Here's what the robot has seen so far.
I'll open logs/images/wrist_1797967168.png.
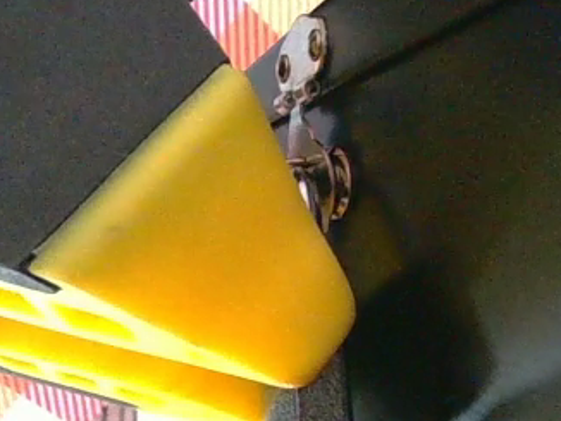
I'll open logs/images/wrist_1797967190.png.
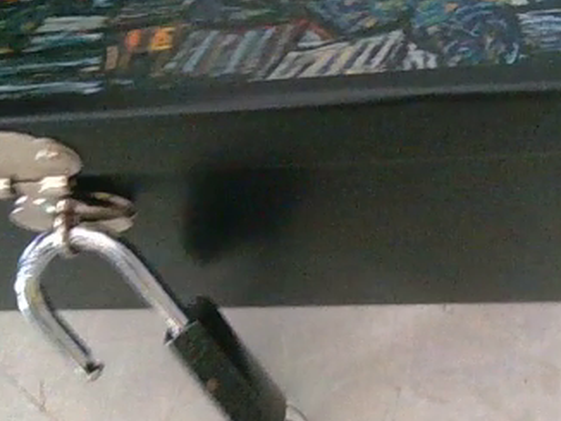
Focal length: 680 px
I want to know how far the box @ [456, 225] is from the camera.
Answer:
5.2 inches
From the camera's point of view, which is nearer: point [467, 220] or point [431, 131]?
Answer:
point [431, 131]
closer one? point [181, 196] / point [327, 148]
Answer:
point [327, 148]
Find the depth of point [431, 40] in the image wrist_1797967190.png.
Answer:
3.9 inches
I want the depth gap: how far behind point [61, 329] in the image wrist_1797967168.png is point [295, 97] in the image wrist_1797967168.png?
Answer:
2.0 inches
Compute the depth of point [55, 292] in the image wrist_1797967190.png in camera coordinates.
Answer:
7.0 inches
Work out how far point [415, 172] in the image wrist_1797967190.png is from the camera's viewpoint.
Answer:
4.6 inches
